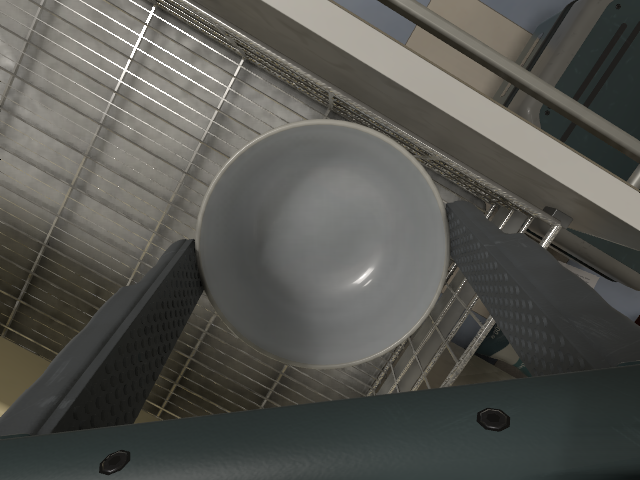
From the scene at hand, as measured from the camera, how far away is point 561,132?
2.615 feet

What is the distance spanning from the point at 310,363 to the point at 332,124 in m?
0.11

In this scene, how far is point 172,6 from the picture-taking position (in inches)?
16.24

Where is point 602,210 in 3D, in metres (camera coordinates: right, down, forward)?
(0.163, -0.017, 0.263)

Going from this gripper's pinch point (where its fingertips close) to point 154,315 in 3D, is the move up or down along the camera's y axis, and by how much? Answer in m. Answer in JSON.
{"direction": "down", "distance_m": 0.023}

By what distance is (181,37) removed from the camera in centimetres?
47.8

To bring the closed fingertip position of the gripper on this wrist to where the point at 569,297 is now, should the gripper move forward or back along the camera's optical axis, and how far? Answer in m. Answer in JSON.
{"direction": "back", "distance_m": 0.094}

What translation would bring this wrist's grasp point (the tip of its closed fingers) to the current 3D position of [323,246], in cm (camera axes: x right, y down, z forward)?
(0.1, 0.1, 4.2)

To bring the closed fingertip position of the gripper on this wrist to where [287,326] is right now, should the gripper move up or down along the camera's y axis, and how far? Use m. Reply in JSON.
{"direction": "down", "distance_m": 0.042}

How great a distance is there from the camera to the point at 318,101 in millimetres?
472

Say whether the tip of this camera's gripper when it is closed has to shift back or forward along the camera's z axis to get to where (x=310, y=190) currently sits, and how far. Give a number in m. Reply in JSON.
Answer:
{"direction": "forward", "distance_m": 0.035}

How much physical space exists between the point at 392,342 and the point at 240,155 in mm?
107

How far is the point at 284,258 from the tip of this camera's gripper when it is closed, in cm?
4.7

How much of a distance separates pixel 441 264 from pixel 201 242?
10.7 centimetres

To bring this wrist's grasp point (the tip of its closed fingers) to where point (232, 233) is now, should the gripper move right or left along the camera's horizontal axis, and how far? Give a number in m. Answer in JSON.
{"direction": "left", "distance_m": 0.045}

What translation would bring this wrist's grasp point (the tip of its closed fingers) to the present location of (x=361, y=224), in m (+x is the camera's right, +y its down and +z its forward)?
(0.021, -0.011, 0.038)

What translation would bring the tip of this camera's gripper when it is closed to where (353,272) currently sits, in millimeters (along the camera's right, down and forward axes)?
(17, 15, 42)

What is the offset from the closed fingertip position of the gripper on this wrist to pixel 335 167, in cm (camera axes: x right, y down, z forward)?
(0.7, -4.0, 2.8)

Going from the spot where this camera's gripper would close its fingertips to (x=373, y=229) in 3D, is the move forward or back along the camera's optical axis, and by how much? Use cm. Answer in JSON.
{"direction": "forward", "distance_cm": 3.7}

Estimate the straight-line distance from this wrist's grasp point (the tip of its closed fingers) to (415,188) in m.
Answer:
0.05
